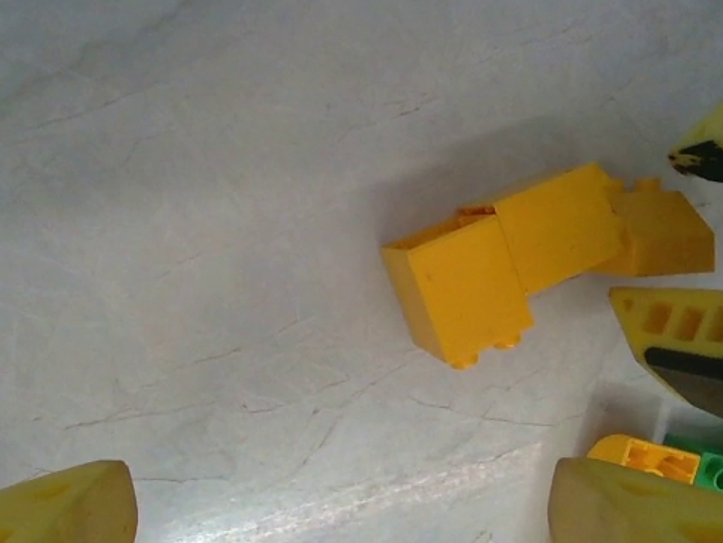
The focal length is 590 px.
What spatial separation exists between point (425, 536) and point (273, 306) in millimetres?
104

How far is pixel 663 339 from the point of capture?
175mm

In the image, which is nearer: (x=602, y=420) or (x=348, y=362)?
(x=348, y=362)

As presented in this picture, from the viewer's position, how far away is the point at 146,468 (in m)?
0.195

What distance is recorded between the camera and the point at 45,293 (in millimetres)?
184

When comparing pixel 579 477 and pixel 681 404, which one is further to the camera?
pixel 681 404

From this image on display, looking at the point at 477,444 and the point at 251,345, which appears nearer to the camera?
the point at 251,345

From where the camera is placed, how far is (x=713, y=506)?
0.243 feet

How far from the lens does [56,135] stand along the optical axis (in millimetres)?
181

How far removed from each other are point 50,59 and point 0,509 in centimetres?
15.4

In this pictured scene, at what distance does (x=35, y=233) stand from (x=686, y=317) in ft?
0.654

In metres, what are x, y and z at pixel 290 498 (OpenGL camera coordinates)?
(-0.025, -0.080, -0.207)

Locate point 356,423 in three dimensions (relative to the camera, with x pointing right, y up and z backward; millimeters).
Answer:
(-2, -54, -211)

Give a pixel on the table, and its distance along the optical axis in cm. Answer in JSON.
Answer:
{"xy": [167, 132], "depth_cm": 18.9}

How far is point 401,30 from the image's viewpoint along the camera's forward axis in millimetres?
205

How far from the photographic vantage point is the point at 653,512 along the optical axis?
0.072 metres

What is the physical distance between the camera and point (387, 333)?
212 mm

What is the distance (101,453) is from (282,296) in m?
0.080
